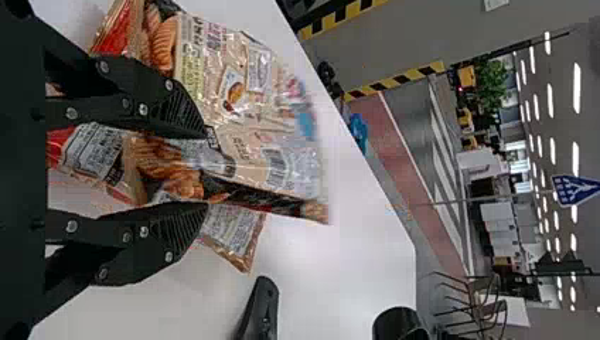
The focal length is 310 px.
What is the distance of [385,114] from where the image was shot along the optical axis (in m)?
3.31

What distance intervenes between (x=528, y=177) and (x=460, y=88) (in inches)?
102.83

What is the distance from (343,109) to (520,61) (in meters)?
6.72

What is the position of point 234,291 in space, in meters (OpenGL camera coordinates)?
(-0.083, -0.145, -0.362)

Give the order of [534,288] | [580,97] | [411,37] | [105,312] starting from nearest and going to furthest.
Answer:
[105,312] < [411,37] < [580,97] < [534,288]

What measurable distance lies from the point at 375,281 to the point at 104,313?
57.7 centimetres

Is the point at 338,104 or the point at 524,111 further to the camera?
the point at 524,111

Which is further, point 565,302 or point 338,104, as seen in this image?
point 565,302

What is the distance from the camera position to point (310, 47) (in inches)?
88.32

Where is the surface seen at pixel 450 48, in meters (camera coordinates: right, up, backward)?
(0.976, 0.802, -2.043)

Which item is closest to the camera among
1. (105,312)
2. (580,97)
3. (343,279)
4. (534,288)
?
(105,312)

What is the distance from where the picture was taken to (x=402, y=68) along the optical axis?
7.321 feet

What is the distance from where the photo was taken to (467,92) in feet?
24.35

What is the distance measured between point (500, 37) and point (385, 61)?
0.71 meters

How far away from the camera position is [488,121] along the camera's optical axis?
7.27m

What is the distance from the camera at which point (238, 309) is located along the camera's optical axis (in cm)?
36.3

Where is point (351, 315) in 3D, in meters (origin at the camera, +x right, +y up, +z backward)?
(0.091, -0.283, -0.592)

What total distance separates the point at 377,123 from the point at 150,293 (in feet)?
10.75

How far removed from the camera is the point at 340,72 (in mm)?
2367

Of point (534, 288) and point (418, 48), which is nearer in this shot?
point (418, 48)

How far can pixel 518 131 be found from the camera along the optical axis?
7.24m

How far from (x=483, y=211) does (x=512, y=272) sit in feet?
4.71

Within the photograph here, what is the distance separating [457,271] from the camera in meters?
5.24
